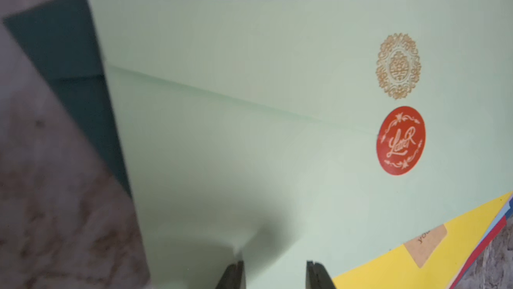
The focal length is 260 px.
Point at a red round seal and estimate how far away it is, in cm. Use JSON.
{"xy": [402, 136], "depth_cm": 12.2}
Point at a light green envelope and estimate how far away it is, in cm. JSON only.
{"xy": [252, 104], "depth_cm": 9.0}
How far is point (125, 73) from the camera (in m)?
0.075
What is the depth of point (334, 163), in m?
0.108
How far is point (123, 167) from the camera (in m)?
0.083
